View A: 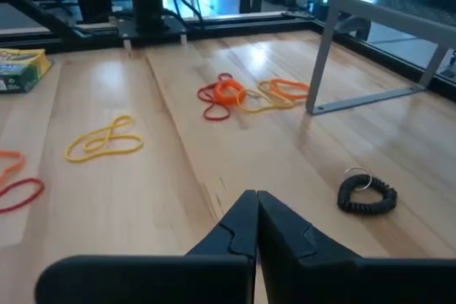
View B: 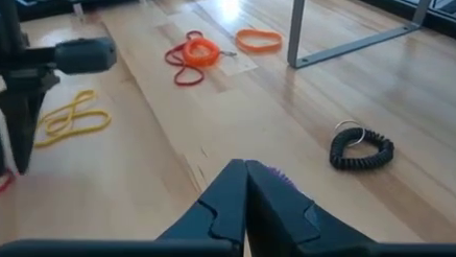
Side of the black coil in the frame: right.
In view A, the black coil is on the right.
